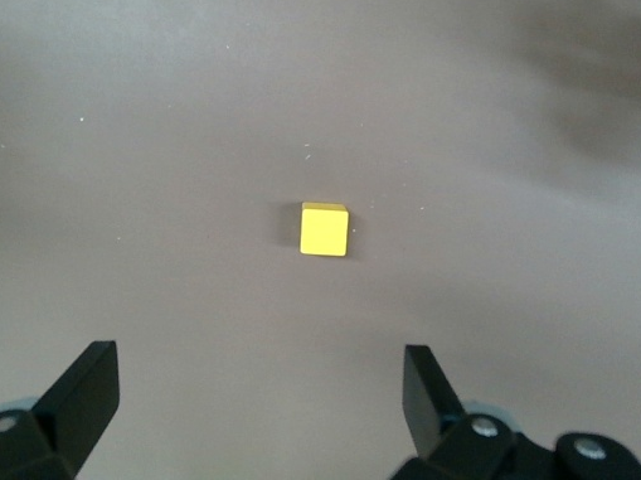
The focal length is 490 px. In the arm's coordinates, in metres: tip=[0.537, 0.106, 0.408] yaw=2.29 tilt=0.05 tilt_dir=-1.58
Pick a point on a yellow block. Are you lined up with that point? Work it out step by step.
Yellow block: at (324, 227)
Going straight down, the gripper lands at: (298, 201)
Gap right in the image ≈ 0.029 m
Gap up in the image ≈ -0.023 m
Image right, in the arm's axes = (cos(yaw), sin(yaw)) = (cos(2.29), sin(2.29)) = (-0.659, 0.752)
Image up, in the arm's axes = (-sin(yaw), cos(yaw)) = (-0.752, -0.659)
Move = gap right × image right + gap up × image up = 0.029 × (-0.659, 0.752) + (-0.023) × (-0.752, -0.659) = (-0.002, 0.037) m
Target = tip + move = (0.537, 0.106) + (-0.002, 0.037) = (0.535, 0.143) m
Distance to move = √((-0.002)² + 0.037²) = 0.037 m
Lined up (within 0.02 m)? 0.037 ≥ 0.02, so no
